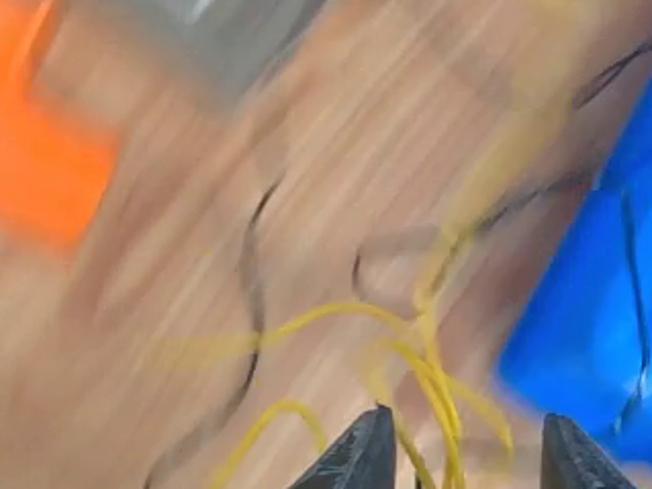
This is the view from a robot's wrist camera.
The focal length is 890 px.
How far from the camera would you say pixel [15, 447] is?
Answer: About 25.4 cm.
How far from the camera would you say pixel [82, 275] is?
Answer: About 27.0 cm.
Estimate how far pixel [283, 232] lies from pixel [430, 320] in the physical scene.
Answer: About 5.5 cm.
What's the distance to pixel [524, 242] from the camera position?
Answer: About 30.1 cm.
How far off is pixel [338, 95] from whoever took this picture?
Answer: About 30.1 cm.
What's the z-distance of pixel [430, 320] from the camera?
Answer: About 28.7 cm.
Tell me the distance from the viewpoint to pixel [283, 232].
Answer: About 28.5 cm.
